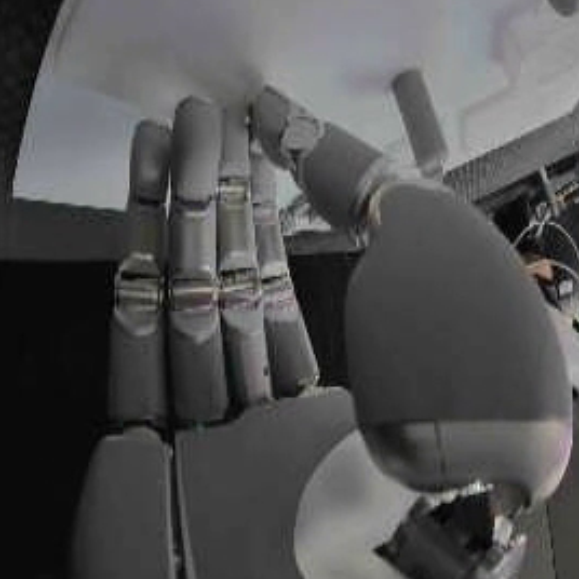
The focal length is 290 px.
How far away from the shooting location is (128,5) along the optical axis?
0.200 ft

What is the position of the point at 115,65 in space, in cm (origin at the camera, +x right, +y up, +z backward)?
(-6.3, 5.8, -7.9)

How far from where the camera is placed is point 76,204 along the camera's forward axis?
16.2 centimetres

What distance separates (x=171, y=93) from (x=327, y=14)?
0.07m

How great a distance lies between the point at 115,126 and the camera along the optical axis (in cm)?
10.9

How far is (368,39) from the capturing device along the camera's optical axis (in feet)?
0.33

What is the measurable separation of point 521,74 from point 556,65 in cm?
3.7

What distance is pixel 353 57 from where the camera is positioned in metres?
0.11

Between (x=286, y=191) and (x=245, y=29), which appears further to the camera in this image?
(x=286, y=191)

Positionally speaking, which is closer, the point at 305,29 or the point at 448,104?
the point at 305,29

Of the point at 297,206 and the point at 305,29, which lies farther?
the point at 297,206

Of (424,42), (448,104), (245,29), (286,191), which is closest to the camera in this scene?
(245,29)

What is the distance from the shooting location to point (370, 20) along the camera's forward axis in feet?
0.29

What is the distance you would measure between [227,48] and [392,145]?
0.15 meters

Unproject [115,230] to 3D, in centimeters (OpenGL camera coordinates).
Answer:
(-15.4, 3.6, -23.1)

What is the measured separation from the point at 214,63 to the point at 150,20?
30mm

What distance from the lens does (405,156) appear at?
21.3cm

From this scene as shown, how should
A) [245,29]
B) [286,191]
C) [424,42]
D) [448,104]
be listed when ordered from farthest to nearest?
[286,191] > [448,104] > [424,42] > [245,29]

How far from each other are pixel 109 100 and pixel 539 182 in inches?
57.87

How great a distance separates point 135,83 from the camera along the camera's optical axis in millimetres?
89

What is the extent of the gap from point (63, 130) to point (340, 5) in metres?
0.12

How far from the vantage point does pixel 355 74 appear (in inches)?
4.72

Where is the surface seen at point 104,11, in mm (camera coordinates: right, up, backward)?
(-57, 61, -60)
